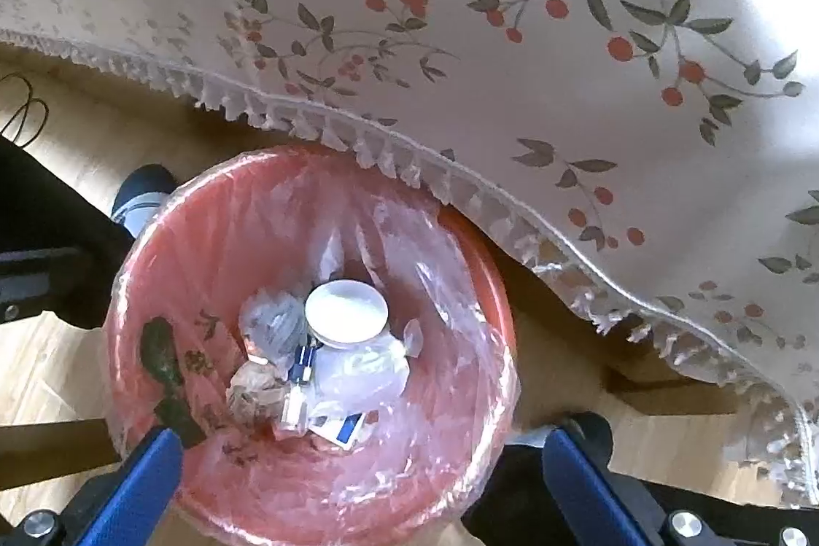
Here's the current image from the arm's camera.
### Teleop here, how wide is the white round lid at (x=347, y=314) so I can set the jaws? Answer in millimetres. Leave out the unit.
87

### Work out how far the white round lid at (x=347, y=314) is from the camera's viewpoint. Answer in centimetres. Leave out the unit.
48.4

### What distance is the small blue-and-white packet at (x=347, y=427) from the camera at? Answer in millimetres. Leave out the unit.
513

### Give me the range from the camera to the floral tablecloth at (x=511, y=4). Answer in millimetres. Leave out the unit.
134

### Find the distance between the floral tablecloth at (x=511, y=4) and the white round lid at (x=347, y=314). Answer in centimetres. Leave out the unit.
37.7

